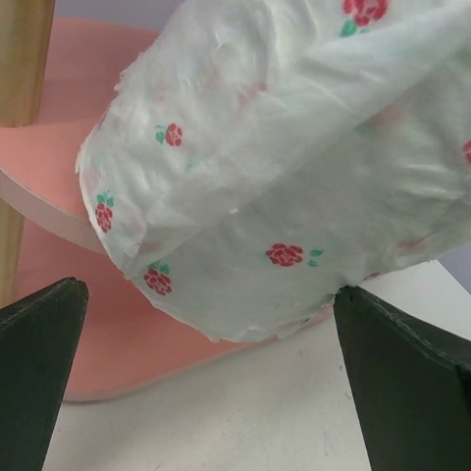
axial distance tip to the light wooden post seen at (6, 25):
7 cm
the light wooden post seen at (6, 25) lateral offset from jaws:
left: 7 cm
